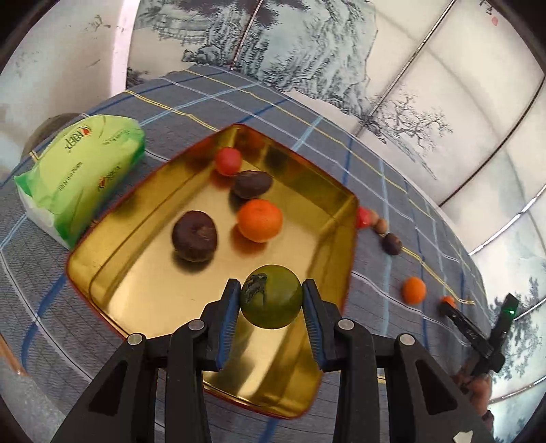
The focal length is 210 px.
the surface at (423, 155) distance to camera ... 60.1 centimetres
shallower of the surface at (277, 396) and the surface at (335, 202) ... the surface at (277, 396)
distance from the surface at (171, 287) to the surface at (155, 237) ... 4.8 centimetres
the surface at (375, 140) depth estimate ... 64.4 centimetres
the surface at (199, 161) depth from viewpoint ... 20.6 centimetres
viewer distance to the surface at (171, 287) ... 15.1 centimetres
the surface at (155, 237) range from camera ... 16.5 centimetres
